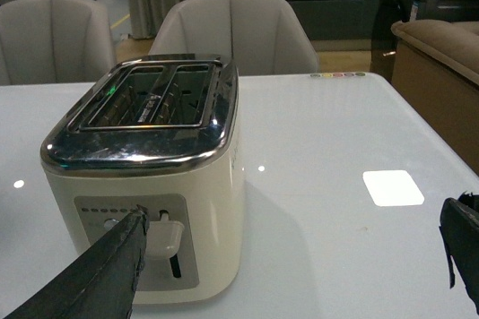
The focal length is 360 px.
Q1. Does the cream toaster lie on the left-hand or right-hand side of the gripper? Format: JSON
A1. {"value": "left"}

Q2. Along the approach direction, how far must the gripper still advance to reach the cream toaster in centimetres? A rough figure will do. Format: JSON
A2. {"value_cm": 13}

